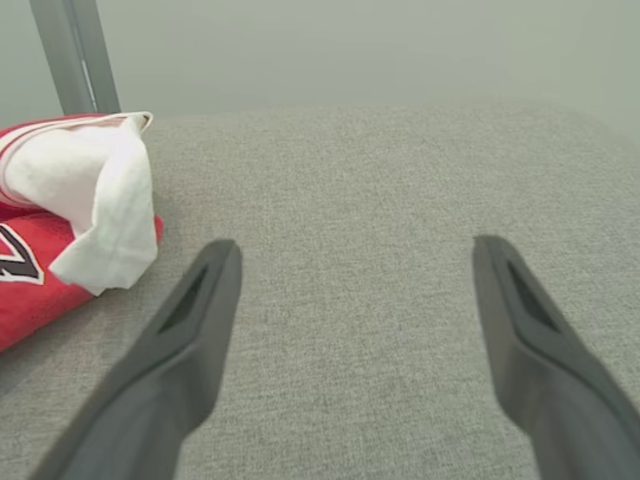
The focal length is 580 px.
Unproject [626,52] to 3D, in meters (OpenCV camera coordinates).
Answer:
(0.441, -0.270, 0.809)

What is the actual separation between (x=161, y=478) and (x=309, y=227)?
0.827 feet

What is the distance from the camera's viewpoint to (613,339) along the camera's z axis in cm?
25.9

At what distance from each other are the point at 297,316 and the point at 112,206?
9.4 cm

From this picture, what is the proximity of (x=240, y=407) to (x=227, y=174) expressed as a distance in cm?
18.0

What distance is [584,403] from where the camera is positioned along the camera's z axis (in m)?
0.07

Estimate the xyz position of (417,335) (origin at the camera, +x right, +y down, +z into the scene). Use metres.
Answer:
(0.043, 0.042, 0.259)

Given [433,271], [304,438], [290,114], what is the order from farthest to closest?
[290,114]
[433,271]
[304,438]

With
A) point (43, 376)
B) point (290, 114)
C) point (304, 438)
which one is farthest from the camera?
point (290, 114)

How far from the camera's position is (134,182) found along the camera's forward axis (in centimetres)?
23.3

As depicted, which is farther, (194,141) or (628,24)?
(628,24)

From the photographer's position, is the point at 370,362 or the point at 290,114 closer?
the point at 370,362

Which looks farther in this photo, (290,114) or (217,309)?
(290,114)

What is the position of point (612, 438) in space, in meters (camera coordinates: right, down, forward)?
(0.034, 0.023, 0.068)

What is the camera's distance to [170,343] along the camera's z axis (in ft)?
0.27

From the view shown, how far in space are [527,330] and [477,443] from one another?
0.15 meters

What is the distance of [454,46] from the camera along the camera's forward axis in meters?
0.78

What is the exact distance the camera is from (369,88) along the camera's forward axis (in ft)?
2.62

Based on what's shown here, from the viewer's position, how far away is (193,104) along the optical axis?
781 millimetres

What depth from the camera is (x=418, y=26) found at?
75.4 cm

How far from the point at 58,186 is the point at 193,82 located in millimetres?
552

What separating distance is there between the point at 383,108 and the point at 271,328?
0.917 ft

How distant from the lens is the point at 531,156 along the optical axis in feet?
1.32
